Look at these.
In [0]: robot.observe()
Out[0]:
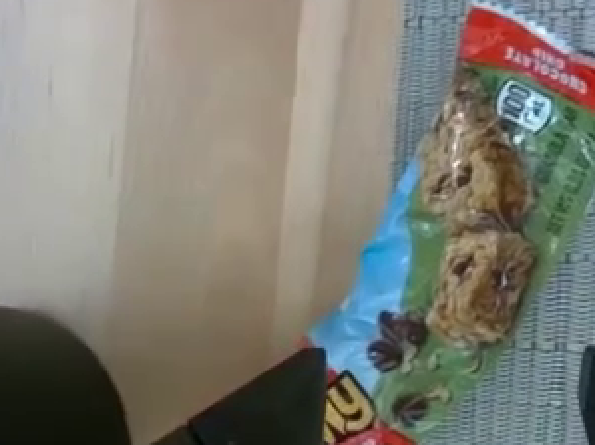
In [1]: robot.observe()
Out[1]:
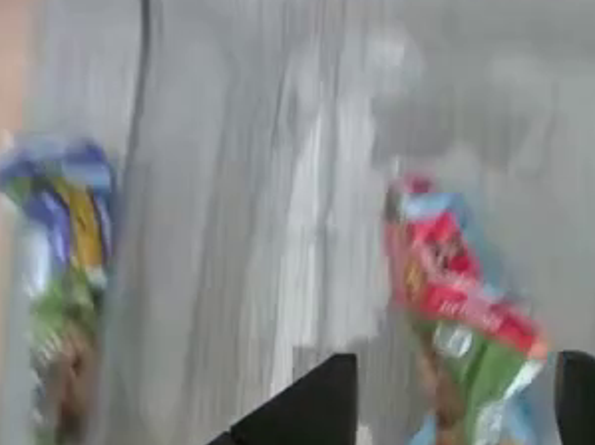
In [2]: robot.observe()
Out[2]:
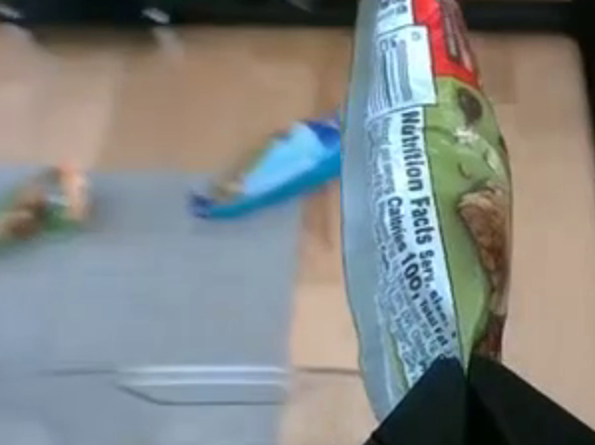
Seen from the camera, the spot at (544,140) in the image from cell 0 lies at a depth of 124 mm.
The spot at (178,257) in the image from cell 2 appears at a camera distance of 406 mm.
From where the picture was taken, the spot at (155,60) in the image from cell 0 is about 171 mm away.
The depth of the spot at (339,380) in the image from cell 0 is 132 mm.
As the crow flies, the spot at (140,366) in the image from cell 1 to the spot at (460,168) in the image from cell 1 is 140 mm.
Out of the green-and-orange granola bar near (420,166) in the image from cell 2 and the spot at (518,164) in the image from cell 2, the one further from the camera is the spot at (518,164) in the image from cell 2.
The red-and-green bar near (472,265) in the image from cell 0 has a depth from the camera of 125 mm.
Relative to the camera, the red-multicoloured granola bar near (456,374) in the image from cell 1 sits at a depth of 190 mm.
